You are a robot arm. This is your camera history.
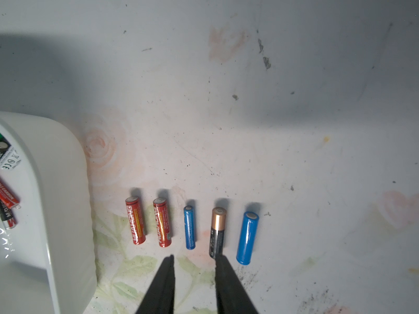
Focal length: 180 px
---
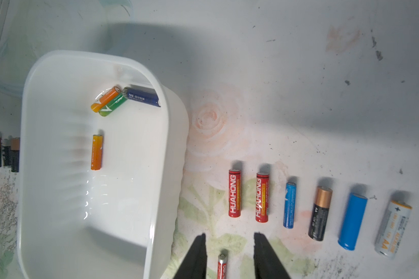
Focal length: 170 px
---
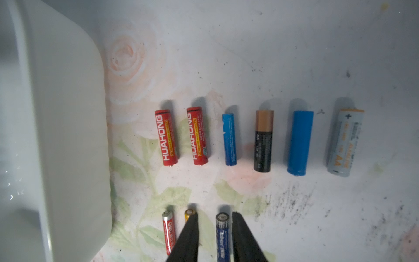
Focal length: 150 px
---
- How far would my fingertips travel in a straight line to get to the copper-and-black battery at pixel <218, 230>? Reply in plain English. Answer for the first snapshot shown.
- The gap from the gripper tips to the copper-and-black battery at pixel <218, 230> is around 8.0 centimeters.
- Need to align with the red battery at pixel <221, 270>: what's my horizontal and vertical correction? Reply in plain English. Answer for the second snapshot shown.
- In its own frame, the gripper should go toward the red battery at pixel <221, 270> by 0.3 centimeters left and 12.1 centimeters down.
